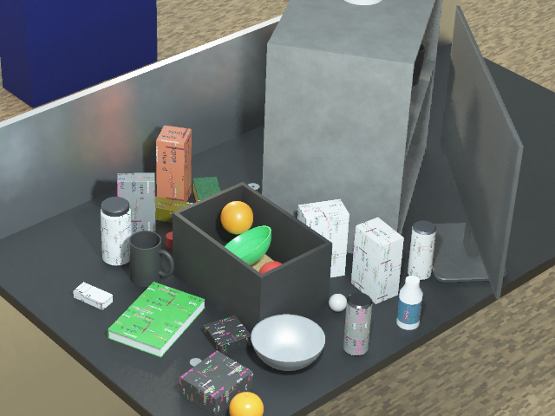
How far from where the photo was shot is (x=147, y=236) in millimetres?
3186

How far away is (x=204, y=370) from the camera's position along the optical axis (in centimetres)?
288.5

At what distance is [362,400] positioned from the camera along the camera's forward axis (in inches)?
161.61

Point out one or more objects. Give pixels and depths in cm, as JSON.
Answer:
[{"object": "bowl", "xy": [251, 244], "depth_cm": 316.1}, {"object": "box", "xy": [215, 382], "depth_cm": 285.6}]

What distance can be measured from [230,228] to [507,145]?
2.116 feet

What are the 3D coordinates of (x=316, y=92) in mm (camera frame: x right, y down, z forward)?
(84, -251, 3098)

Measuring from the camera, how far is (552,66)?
5805 millimetres

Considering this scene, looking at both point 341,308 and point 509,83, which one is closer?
point 341,308

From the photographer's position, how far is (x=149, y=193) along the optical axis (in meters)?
3.25

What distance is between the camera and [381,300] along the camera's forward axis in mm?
3164

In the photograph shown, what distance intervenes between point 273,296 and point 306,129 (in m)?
0.40

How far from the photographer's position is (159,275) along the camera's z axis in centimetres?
318.1

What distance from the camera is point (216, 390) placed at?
2837mm

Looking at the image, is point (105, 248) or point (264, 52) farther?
point (264, 52)

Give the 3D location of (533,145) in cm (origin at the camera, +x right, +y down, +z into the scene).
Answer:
(66.9, -16.4, 373.6)

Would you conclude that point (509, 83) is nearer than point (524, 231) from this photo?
No

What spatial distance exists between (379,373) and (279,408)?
137.0cm

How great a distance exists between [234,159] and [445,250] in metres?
0.63
